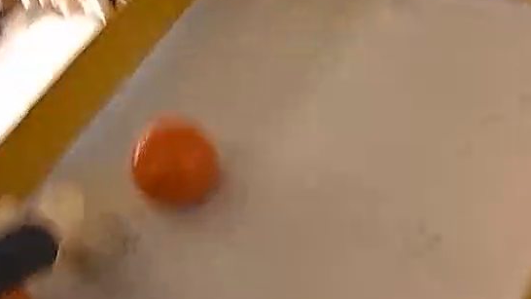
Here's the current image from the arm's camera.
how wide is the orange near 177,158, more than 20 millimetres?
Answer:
yes
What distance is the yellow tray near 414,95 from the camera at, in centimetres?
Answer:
It's 22.7 centimetres away.
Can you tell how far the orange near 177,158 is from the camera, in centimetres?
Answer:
I'd estimate 22.9 centimetres.
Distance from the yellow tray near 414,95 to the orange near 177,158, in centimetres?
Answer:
The distance is about 9.7 centimetres.
